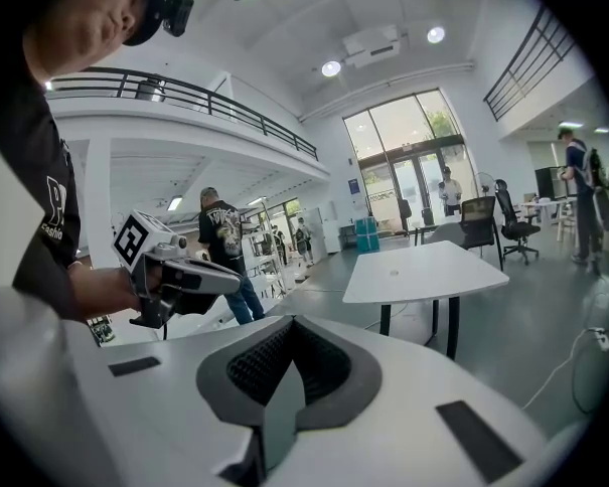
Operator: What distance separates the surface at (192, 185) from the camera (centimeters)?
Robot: 237.9 centimeters
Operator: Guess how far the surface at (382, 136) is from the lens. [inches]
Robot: 158.7 inches
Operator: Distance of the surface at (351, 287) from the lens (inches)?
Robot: 28.3 inches
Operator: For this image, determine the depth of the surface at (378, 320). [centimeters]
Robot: 138.2 centimeters
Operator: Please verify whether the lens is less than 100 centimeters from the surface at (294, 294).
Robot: Nope
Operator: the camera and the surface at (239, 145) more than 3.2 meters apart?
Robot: Nope
